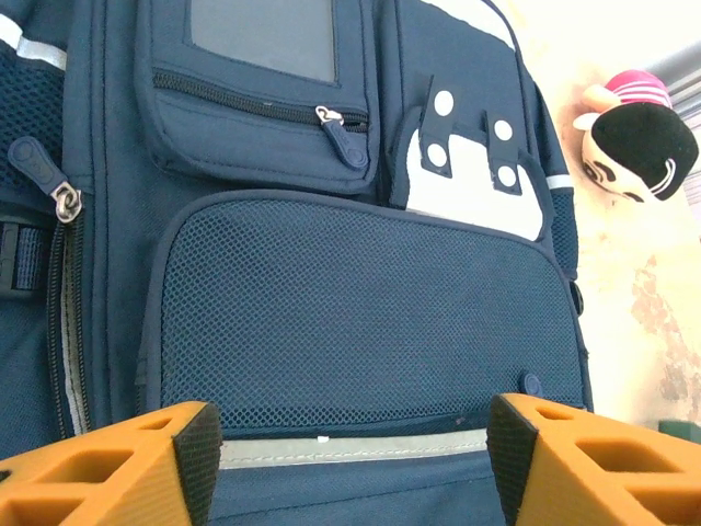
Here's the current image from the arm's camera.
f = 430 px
(1) Give me the depth of point column 171, row 318. Tell me briefly.
Solution: Seen from the camera, point column 171, row 318 lies at a depth of 15.6 centimetres.
(2) Range to point column 260, row 323? Tell me briefly.
Solution: Measured from the camera, point column 260, row 323 is 17.1 centimetres away.
(3) Is point column 505, row 468 nearer to the point the photo was taken from than point column 371, row 171? Yes or no?
Solution: yes
(4) how far point column 145, row 338 from point column 171, row 318
Tell me briefly.
Solution: The distance separating point column 145, row 338 and point column 171, row 318 is roughly 1.1 centimetres.
(5) Distance of point column 640, row 384 from camera < 78 centimetres? Yes or no?
Solution: yes
